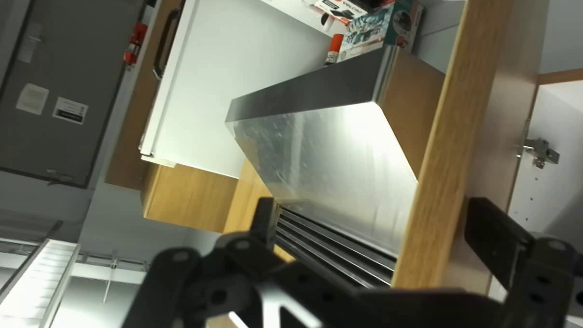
Query: What's nearer the camera in this picture, the steel range hood at (322,169) or point (17,131)?
Result: the steel range hood at (322,169)
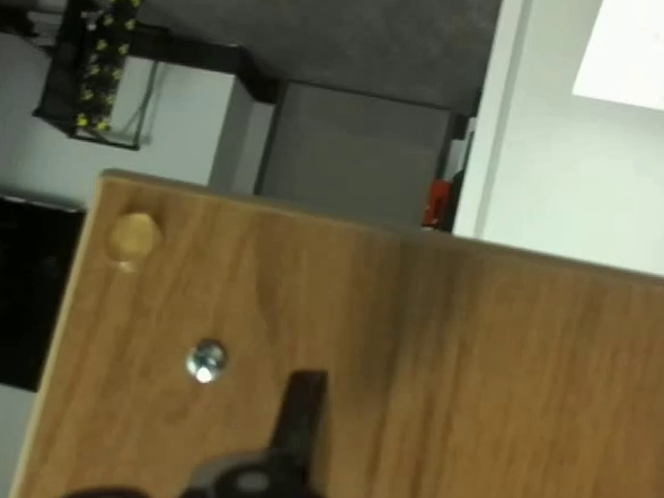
Query: What's nearer the camera in this picture, point (52,319) or point (260,435)?
Result: point (260,435)
